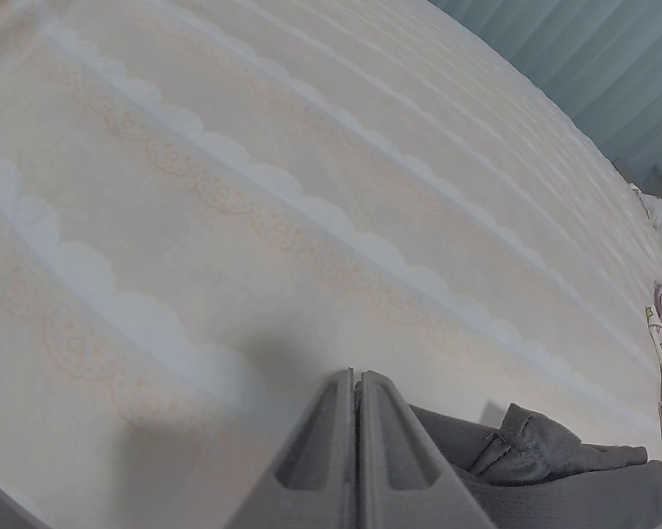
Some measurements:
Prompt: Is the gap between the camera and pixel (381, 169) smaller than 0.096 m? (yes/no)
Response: no

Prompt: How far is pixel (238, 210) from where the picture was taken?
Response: 0.112 m

